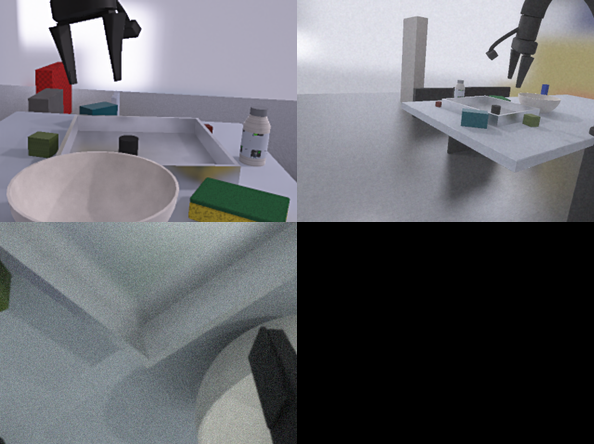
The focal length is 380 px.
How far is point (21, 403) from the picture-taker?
1.127 ft

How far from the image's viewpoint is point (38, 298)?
0.864 ft

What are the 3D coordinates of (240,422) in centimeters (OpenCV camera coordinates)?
(9.2, 9.0, 39.1)

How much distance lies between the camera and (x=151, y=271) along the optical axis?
10.43 inches

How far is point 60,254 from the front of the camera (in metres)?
0.24

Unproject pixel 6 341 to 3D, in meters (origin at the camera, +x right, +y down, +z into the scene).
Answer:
(-0.110, 0.007, 0.285)

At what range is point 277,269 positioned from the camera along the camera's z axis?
25.1 cm

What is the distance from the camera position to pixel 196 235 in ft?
0.83

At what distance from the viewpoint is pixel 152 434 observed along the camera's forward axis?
0.43 metres

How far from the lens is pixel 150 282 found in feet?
0.89

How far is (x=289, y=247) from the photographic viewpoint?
255 millimetres
